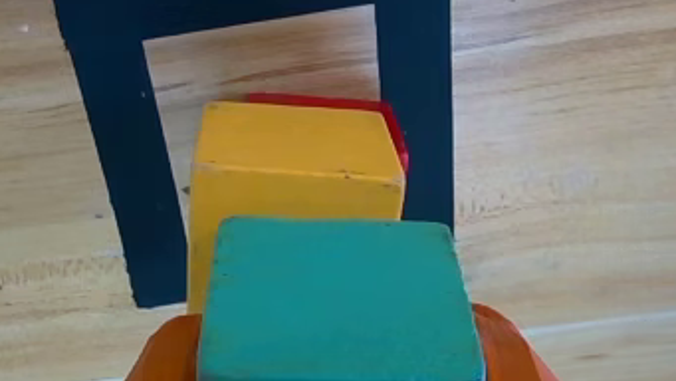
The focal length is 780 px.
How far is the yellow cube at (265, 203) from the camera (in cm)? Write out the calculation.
Actual span ≈ 4.0 cm
Endpoints: (189, 202), (401, 206)
Span in pixels = √((401 - 189)² + (206 - 202)²) = 212 px
Distance from the camera = focal length · actual span / span in pixels = 780 · 4.0 / 212 = 14.7 cm
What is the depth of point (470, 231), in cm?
24.0
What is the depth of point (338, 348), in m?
0.11
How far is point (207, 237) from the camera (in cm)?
15.1
